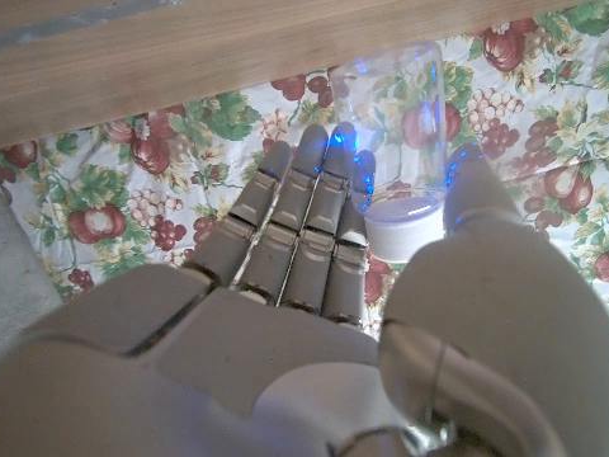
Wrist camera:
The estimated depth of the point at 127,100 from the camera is forty centimetres.
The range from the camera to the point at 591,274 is forty-five centimetres.
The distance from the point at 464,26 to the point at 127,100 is forty-six centimetres.
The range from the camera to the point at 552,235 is forty-four centimetres.
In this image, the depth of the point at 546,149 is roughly forty-two centimetres.
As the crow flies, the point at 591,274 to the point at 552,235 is eleven centimetres.
